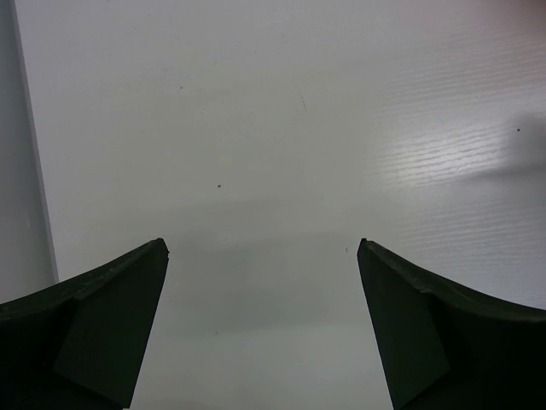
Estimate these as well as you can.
Can you tell how far point (302, 172) is from the camera? Tell me briefly. -> Point (302, 172) sits about 29.5 centimeters away.
Estimate depth: point (410, 146). Tell me briefly. -> It's roughly 27.6 centimeters from the lens.
If you measured from the camera, would point (91, 152) or point (402, 166) be closer? Tell me briefly. -> Point (402, 166), I think.
